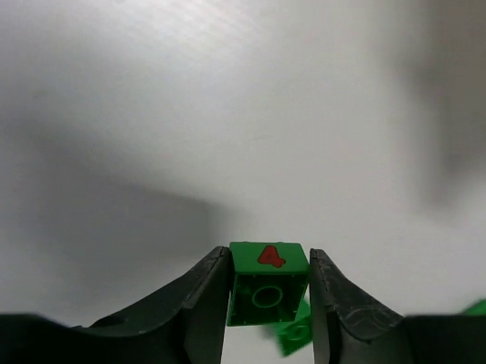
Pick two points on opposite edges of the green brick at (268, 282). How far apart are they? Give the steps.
Physical size ≈ 3.5 cm
Edge pixels: (267, 323), (269, 243)
Size in the image = sqrt((269 - 267)^2 + (323 - 243)^2) = 80 px
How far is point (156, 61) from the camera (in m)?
0.162
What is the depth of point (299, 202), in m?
0.235
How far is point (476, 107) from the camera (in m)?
0.279
